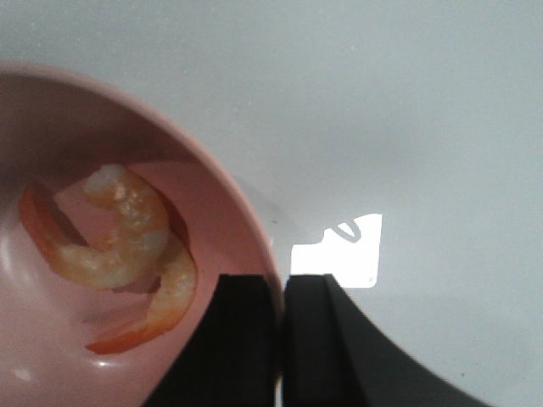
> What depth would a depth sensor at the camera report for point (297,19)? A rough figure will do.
The picture puts point (297,19) at a depth of 151mm.
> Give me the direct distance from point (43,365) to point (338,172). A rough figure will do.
A string stretched from point (43,365) to point (338,172) would measure 130mm.
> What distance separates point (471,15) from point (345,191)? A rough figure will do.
Measured point to point, point (471,15) and point (345,191) are 78mm apart.
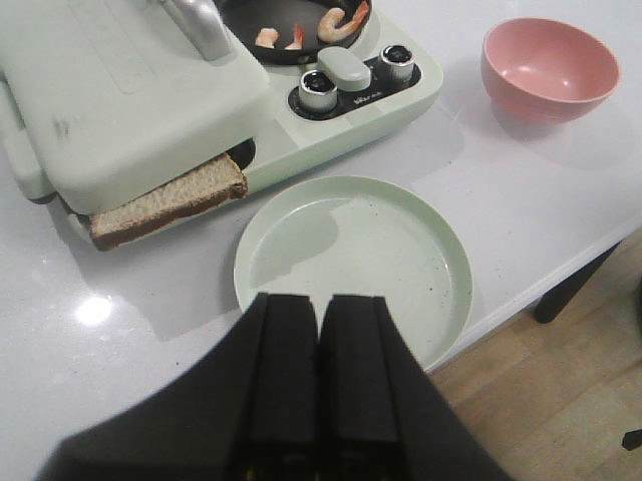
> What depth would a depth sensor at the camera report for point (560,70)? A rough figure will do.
The picture puts point (560,70) at a depth of 548mm.
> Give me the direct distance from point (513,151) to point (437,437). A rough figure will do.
A string stretched from point (513,151) to point (437,437) would measure 471mm.
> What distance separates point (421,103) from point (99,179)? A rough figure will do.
Measured point to point, point (421,103) and point (99,179) are 282mm apart.
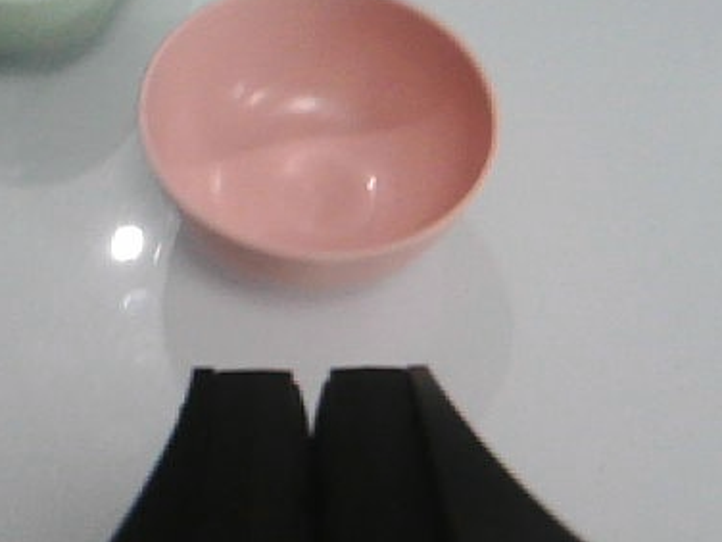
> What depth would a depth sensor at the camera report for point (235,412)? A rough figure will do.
The picture puts point (235,412) at a depth of 100mm.
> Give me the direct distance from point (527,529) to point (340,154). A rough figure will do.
A string stretched from point (527,529) to point (340,154) would measure 320mm.
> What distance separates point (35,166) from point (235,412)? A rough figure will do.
Measured point to point, point (35,166) and point (235,412) are 318mm apart.
